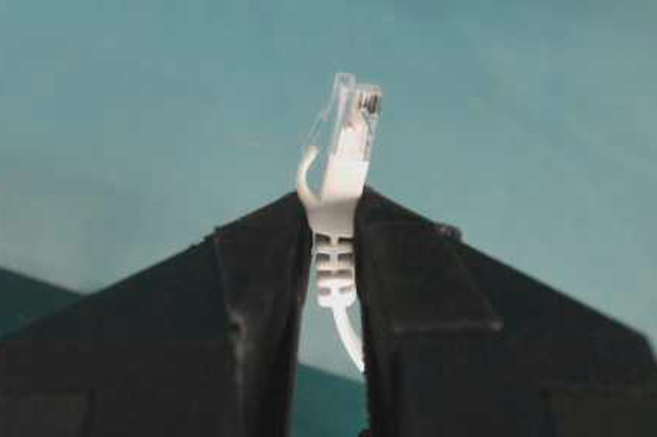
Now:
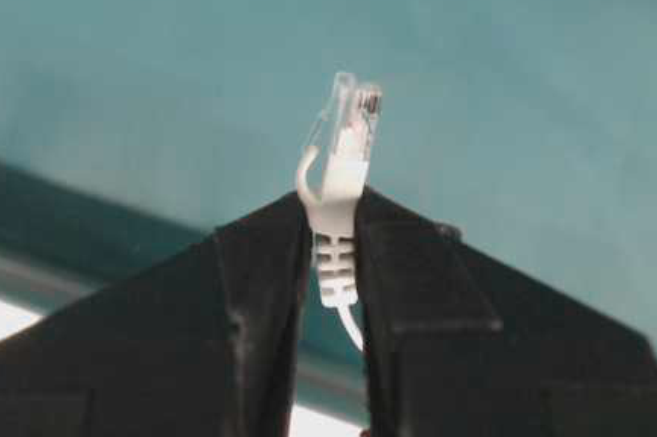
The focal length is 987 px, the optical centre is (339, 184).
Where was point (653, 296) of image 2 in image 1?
hidden
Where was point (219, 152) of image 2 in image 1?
[119, 220]
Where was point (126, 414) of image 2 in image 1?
on the gripper
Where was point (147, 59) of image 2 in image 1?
[44, 124]
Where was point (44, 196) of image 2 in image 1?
out of view
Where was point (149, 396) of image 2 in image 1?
on the gripper
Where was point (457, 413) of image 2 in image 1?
on the gripper
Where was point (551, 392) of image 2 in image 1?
on the gripper
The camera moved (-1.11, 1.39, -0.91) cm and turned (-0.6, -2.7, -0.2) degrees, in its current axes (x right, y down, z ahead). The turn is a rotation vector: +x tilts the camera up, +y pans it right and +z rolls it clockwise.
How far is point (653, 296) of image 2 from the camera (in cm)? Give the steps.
Match in image 1: hidden, so can't triangulate
Depth by eye ≈ 23.2 cm
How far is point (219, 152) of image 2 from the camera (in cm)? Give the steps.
Match in image 1: (119, 220)
Lens distortion: small
Corrected for the turn = (119, 220) rotated by (0.6, 2.7, 0.2) degrees = (167, 209)
Parallax in y = 209 - 152 = 57 px
Pixels from centre = 209 - 184 = 25 px
Depth = (focal length · move down - pixels from centre · move ahead) / parallax = (987 · 1.39 - 25 · (-0.91)) / 57 = (1371.93 - (-22.75)) / 57 = 1394.68 / 57 = 24.5 cm
